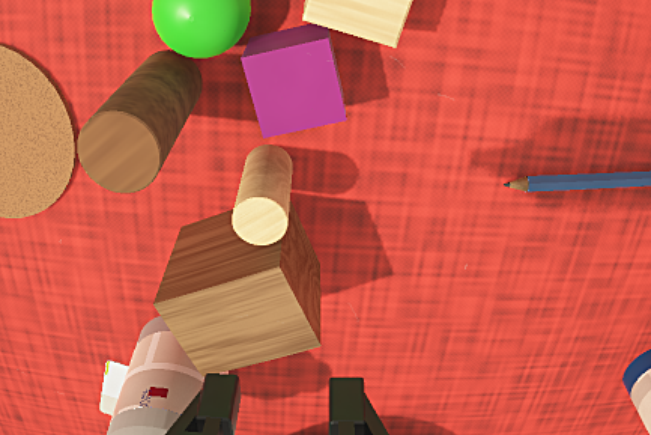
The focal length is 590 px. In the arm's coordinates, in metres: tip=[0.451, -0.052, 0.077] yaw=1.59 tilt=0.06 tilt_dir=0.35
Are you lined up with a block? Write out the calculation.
Block: pixel (293, 80)
Where the gripper would land: (299, 134)
Offset right in the picture: about 0.000 m
Offset up in the picture: about 0.037 m
Picture right, in the arm's axes = (cos(yaw), sin(yaw)) = (cos(1.59), sin(1.59)) = (-0.019, 1.000)
Picture up, in the arm's axes = (-sin(yaw), cos(yaw)) = (-1.000, -0.019)
Move = offset right * picture right + offset up * picture up = 0.000 * (-0.019, 1.000) + 0.037 * (-1.000, -0.019) = (-0.037, -0.001) m
Goal = tip + move = (0.451, -0.052) + (-0.037, -0.001) = (0.414, -0.053) m
Distance to move = sqrt((-0.037)^2 + (-0.001)^2) = 0.037 m
Lined up (within 0.02 m)? 0.037 >= 0.02, so no
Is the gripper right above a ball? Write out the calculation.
Ball: pixel (200, 8)
Where the gripper would land: (299, 134)
Offset right in the picture: about -0.035 m
Offset up in the picture: about 0.067 m
Picture right, in the arm's axes = (cos(yaw), sin(yaw)) = (cos(1.59), sin(1.59)) = (-0.019, 1.000)
Picture up, in the arm's axes = (-sin(yaw), cos(yaw)) = (-1.000, -0.019)
Move = offset right * picture right + offset up * picture up = -0.035 * (-0.019, 1.000) + 0.067 * (-1.000, -0.019) = (-0.066, -0.036) m
Goal = tip + move = (0.451, -0.052) + (-0.066, -0.036) = (0.385, -0.088) m
Distance to move = sqrt((-0.066)^2 + (-0.036)^2) = 0.075 m
Lined up (within 0.02 m)? 0.075 >= 0.02, so no
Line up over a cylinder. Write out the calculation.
Cylinder: pixel (263, 196)
Where the gripper would land: (299, 134)
Offset right in the picture: about -0.013 m
Offset up in the picture: about -0.005 m
Picture right, in the arm's axes = (cos(yaw), sin(yaw)) = (cos(1.59), sin(1.59)) = (-0.019, 1.000)
Picture up, in the arm's axes = (-sin(yaw), cos(yaw)) = (-1.000, -0.019)
Move = offset right * picture right + offset up * picture up = -0.013 * (-0.019, 1.000) + (-0.005) * (-1.000, -0.019) = (0.005, -0.013) m
Goal = tip + move = (0.451, -0.052) + (0.005, -0.013) = (0.456, -0.065) m
Distance to move = sqrt(0.005^2 + (-0.013)^2) = 0.014 m
Lined up already (within 0.02 m)? 0.014 < 0.02, so yes
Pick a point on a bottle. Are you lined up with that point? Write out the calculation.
Bottle: pixel (149, 399)
Where the gripper would land: (299, 134)
Offset right in the picture: about -0.072 m
Offset up in the picture: about -0.108 m
Picture right, in the arm's axes = (cos(yaw), sin(yaw)) = (cos(1.59), sin(1.59)) = (-0.019, 1.000)
Picture up, in the arm's axes = (-sin(yaw), cos(yaw)) = (-1.000, -0.019)
Move = offset right * picture right + offset up * picture up = -0.072 * (-0.019, 1.000) + (-0.108) * (-1.000, -0.019) = (0.109, -0.070) m
Goal = tip + move = (0.451, -0.052) + (0.109, -0.070) = (0.560, -0.122) m
Distance to move = sqrt(0.109^2 + (-0.070)^2) = 0.130 m
Lined up (within 0.02 m)? 0.130 >= 0.02, so no
